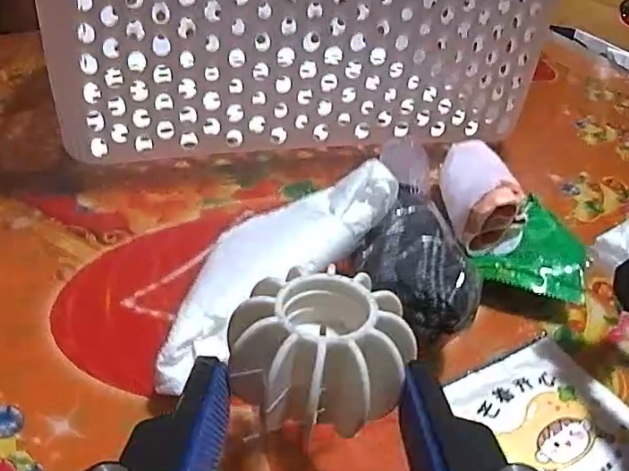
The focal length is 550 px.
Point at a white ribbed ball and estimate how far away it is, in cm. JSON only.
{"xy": [318, 356], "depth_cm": 11.2}
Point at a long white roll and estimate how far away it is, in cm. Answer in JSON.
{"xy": [273, 256], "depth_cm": 17.6}
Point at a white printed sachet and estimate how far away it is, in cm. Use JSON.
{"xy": [560, 425], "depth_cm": 15.6}
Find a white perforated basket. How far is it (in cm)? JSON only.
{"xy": [273, 41], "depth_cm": 24.4}
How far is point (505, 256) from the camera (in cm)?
22.4
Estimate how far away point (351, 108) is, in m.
0.282
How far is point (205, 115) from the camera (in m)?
0.264
